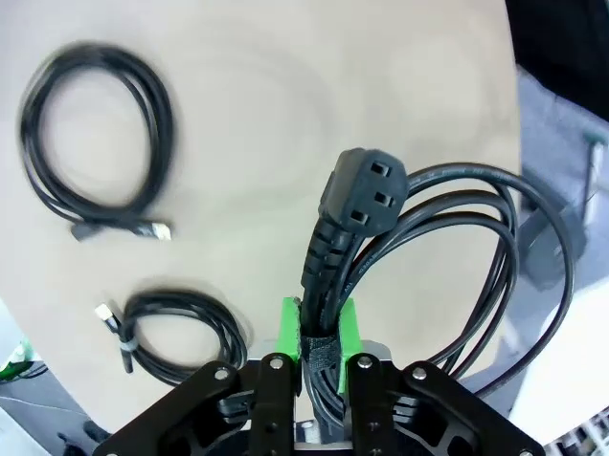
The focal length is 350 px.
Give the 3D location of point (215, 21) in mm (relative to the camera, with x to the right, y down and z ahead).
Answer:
(-65, -152, 217)

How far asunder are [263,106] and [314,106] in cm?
3.8

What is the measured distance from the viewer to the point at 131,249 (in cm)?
29.0

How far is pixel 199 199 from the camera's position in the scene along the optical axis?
10.83 inches

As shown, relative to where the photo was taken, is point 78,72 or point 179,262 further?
point 179,262

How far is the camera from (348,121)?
10.13 inches

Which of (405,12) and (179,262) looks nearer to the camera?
(405,12)

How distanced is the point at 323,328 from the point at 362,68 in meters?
0.196

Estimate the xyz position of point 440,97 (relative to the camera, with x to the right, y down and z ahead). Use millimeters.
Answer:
(110, -106, 252)

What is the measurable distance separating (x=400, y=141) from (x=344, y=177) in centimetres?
17.5

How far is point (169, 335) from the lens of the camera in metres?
0.334

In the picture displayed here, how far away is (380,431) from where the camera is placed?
7.3cm

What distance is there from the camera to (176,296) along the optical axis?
0.300 m

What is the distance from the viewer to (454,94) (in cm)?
25.1

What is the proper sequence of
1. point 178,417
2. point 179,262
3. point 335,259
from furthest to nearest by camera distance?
point 179,262, point 335,259, point 178,417

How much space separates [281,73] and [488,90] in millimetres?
174

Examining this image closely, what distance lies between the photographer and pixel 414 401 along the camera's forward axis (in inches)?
3.59
